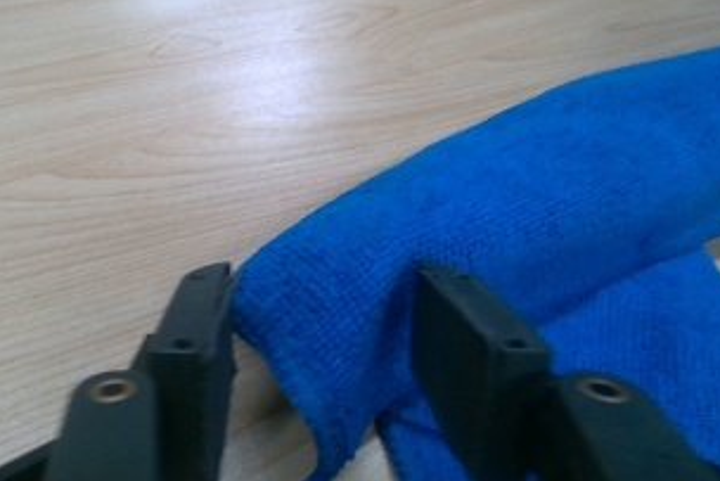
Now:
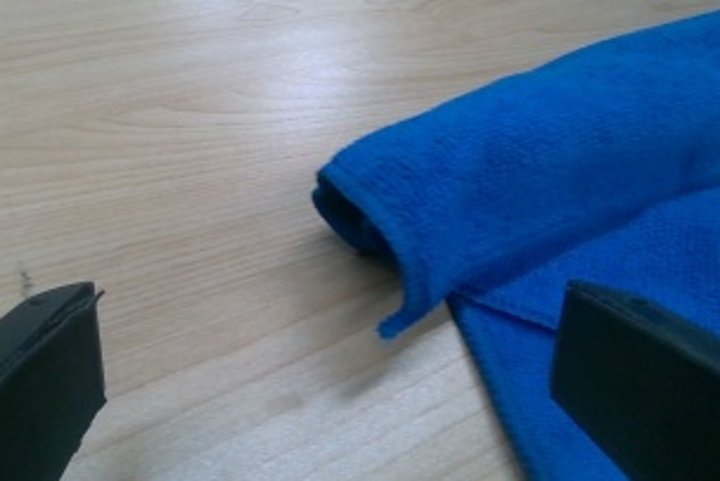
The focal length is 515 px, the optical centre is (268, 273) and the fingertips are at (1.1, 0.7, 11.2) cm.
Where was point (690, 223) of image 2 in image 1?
[646, 310]
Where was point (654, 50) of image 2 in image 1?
[610, 108]
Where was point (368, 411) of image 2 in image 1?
out of view
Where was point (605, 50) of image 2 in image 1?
[554, 106]
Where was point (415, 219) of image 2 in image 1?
[326, 369]
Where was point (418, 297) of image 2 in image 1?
[334, 458]
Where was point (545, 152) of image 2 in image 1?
[485, 257]
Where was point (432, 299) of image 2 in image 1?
[352, 453]
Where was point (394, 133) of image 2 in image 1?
[302, 239]
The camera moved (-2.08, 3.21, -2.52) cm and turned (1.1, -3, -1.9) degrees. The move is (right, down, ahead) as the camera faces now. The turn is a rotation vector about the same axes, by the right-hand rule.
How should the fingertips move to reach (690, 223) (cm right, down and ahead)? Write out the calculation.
Match in image 1: (646, 310)
Lens distortion: small
Without the rotation = (646, 310) rotated by (-1.1, 3, 1.9) degrees = (688, 335)
Parallax in y = 335 - 223 = 112 px
Pixels from centre = 335 - 273 = 62 px
Depth = (focal length * move down - pixels from centre * move ahead) / parallax = (515 * 3.21 - 62 * (-2.52)) / 112 = (1653.15 - (-156.24)) / 112 = 1809.39 / 112 = 16.2 cm
Right of the camera: about 13.5 cm
Down from the camera: about -1.6 cm
From the fingertips = (right, down, depth) - fingertips = (13.5, -1.6, 16.2) - (1.1, 0.7, 11.2) = (12.4, -2.3, 5.0) cm
Between the fingers? no
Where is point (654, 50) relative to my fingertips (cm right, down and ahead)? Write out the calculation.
Match in image 1: (610, 108)
Lens distortion: small
Without the rotation = (610, 108) rotated by (-1.1, 3, 1.9) degrees = (653, 125)
Parallax in y = 125 - 50 = 75 px
Pixels from centre = 125 - 273 = -148 px
Depth = (focal length * move down - pixels from centre * move ahead) / parallax = (515 * 3.21 - (-148) * (-2.52)) / 75 = (1653.15 - 372.96) / 75 = 1280.19 / 75 = 17.1 cm
Right of the camera: about 13.0 cm
Down from the camera: about -7.5 cm
From the fingertips = (right, down, depth) - fingertips = (13.0, -7.5, 17.1) - (1.1, 0.7, 11.2) = (11.9, -8.2, 5.9) cm
Between the fingers? no
